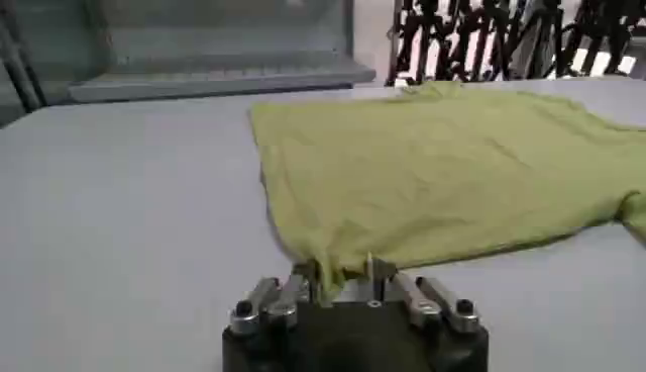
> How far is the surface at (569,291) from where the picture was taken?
212 mm or so.
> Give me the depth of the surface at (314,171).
Estimated at 350 mm.
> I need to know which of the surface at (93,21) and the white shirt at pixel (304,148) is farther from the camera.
This image doesn't seem to have a white shirt in it.
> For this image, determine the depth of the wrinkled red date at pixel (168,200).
I can't find the wrinkled red date in this picture.
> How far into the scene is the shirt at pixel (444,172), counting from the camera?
Close to 349 mm.
